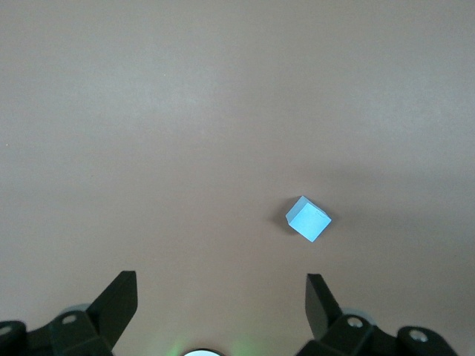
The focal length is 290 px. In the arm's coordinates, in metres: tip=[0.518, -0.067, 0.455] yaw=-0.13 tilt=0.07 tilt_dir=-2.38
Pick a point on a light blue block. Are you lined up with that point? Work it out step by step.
Light blue block: pixel (307, 219)
Spot straight below the gripper: (244, 179)
Gap right in the picture ≈ 0.125 m
Gap up in the picture ≈ -0.073 m
Picture right, in the arm's axes = (cos(yaw), sin(yaw)) = (cos(-0.13), sin(-0.13)) = (0.992, -0.130)
Picture up, in the arm's axes = (-sin(yaw), cos(yaw)) = (0.130, 0.992)
Move = gap right * picture right + gap up * picture up = 0.125 * (0.992, -0.130) + (-0.073) * (0.130, 0.992) = (0.115, -0.089) m
Goal = tip + move = (0.518, -0.067) + (0.115, -0.089) = (0.633, -0.156) m
Length of the move = sqrt(0.115^2 + (-0.089)^2) = 0.145 m
Lined up (within 0.02 m)? 0.145 >= 0.02, so no
